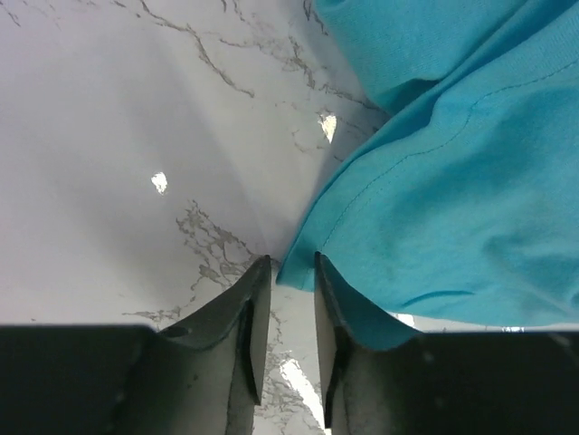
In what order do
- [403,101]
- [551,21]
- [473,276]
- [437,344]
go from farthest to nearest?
[473,276] → [403,101] → [551,21] → [437,344]

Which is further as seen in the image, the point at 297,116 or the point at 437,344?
the point at 297,116

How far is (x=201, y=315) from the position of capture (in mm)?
84

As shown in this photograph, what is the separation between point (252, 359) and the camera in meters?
0.090

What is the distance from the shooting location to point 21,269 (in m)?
0.130

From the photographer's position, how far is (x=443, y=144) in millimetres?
122

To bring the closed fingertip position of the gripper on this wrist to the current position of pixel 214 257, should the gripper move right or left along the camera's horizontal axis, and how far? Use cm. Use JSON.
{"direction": "left", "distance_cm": 3.1}

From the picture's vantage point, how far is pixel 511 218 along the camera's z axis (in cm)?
13.4

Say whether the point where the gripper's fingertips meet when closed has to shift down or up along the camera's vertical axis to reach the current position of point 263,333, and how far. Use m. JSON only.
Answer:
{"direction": "down", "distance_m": 0.019}

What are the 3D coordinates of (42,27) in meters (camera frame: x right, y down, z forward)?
(-0.076, -0.058, 0.106)

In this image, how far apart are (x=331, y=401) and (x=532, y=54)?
10.7cm

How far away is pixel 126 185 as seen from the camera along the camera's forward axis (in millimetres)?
128

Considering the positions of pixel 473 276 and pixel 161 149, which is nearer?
pixel 161 149

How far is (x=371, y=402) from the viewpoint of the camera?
54mm

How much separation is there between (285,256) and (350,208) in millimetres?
34

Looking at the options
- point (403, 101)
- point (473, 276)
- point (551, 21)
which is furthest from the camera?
point (473, 276)

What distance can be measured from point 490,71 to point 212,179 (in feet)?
0.321

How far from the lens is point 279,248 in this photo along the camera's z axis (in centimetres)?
15.1

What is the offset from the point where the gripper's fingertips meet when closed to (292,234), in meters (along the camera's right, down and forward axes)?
(0.001, -0.012, 0.001)

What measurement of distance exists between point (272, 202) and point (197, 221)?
0.030 meters

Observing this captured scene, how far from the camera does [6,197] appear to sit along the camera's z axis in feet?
0.396

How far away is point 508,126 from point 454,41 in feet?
0.111

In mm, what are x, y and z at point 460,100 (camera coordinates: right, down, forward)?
(51, -36, 108)

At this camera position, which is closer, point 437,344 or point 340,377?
point 437,344

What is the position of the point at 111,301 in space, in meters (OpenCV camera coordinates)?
(-0.074, 0.033, 0.143)

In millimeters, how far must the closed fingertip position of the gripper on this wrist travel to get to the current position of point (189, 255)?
41
